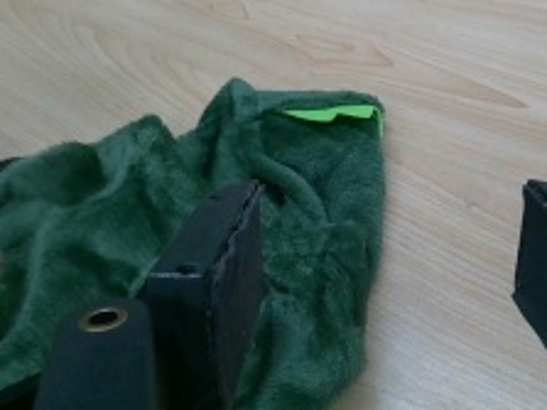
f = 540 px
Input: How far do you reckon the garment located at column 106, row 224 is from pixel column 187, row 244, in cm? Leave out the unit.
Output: 15.1
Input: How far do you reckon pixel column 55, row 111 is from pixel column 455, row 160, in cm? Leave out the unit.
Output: 21.8
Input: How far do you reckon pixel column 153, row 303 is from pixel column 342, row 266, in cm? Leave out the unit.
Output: 11.1
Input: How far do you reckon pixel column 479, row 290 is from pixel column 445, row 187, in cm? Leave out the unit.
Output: 4.9
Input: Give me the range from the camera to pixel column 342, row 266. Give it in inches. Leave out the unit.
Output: 7.0
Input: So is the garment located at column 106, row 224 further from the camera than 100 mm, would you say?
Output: Yep.
